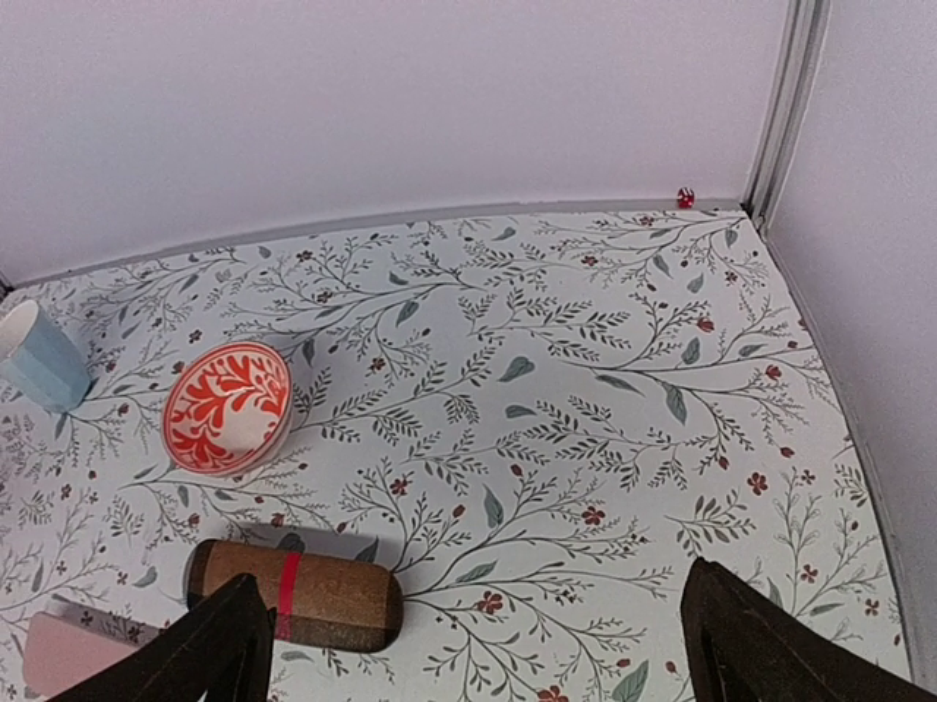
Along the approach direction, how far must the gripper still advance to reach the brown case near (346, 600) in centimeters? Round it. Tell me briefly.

12 centimeters or so.

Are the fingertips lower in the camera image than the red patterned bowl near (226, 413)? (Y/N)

Y.

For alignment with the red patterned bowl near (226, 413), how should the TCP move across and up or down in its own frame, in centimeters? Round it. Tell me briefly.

Move the gripper 20 centimeters left and 12 centimeters down.

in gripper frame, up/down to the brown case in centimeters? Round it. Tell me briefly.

That's 16 centimeters down, gripper frame.

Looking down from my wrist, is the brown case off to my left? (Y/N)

Y.

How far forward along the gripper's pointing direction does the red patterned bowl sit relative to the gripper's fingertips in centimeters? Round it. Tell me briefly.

Looks like 26 centimeters.

